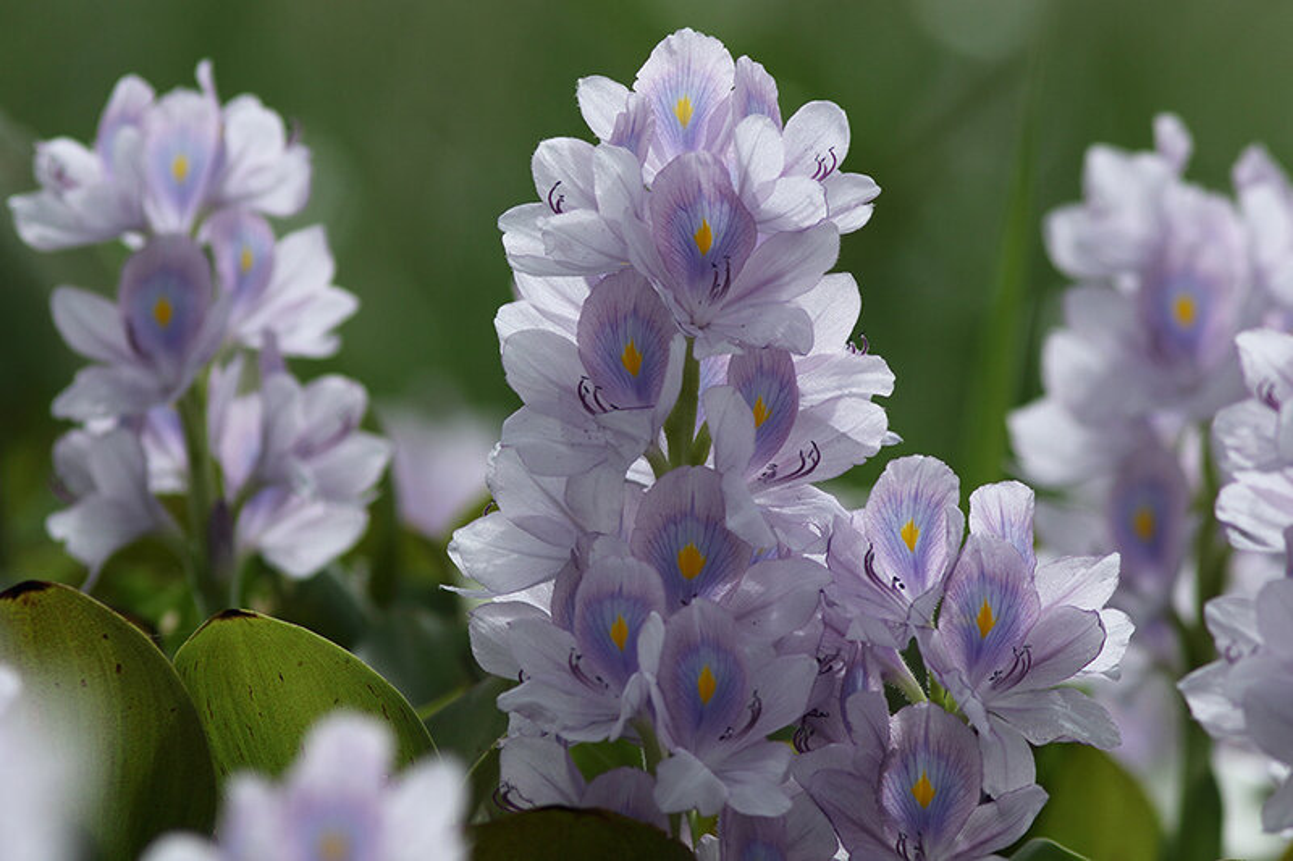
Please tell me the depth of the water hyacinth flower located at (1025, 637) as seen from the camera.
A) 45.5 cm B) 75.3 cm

A

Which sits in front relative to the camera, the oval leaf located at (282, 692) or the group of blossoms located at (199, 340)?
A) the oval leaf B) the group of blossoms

A

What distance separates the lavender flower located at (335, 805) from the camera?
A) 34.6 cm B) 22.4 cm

A

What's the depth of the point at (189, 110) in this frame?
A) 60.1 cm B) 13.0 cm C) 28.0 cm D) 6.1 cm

A

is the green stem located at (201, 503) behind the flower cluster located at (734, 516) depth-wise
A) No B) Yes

B

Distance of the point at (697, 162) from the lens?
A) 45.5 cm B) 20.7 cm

A

